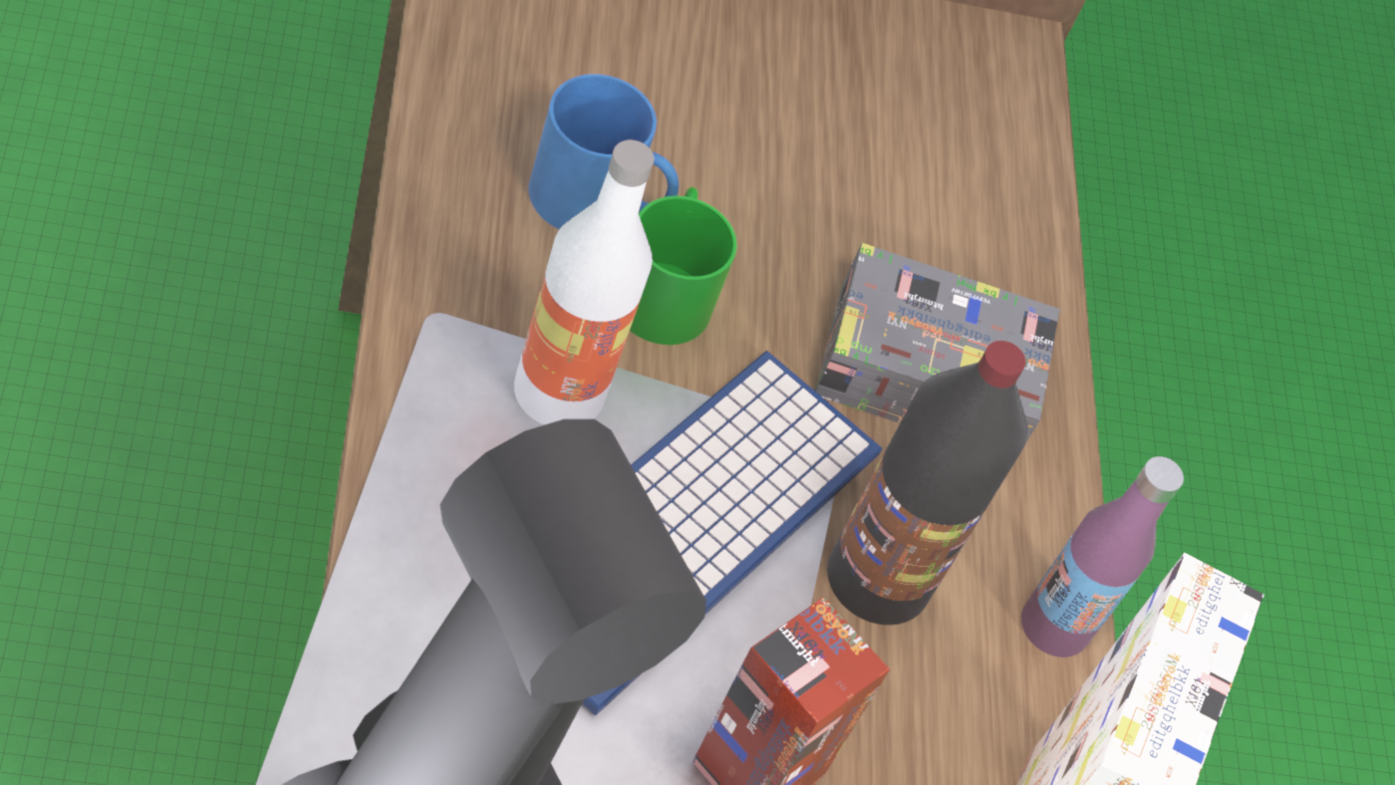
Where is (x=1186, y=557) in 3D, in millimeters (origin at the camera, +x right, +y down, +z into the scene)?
(331, 112, 1592)

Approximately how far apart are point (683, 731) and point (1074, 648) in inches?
13.23

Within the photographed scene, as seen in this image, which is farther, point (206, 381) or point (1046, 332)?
point (206, 381)

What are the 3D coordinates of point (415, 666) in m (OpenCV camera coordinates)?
(-0.157, 0.153, 1.311)

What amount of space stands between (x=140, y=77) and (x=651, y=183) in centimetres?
103.3

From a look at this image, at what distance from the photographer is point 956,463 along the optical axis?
5.553 ft

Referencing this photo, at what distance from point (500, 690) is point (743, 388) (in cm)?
71.5

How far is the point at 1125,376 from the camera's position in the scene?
9.708 feet

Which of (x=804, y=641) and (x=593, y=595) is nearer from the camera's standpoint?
(x=593, y=595)

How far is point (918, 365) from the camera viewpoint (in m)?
1.954

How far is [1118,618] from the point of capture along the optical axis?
2.747m

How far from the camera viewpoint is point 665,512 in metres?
1.870

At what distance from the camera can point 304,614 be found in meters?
2.511

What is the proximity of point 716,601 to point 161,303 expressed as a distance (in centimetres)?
109.2

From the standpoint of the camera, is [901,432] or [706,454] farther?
[706,454]

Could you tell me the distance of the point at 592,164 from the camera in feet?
6.427

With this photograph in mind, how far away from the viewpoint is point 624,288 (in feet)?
5.800

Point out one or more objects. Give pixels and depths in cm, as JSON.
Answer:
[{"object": "bottle", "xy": [931, 487], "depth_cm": 172.3}]
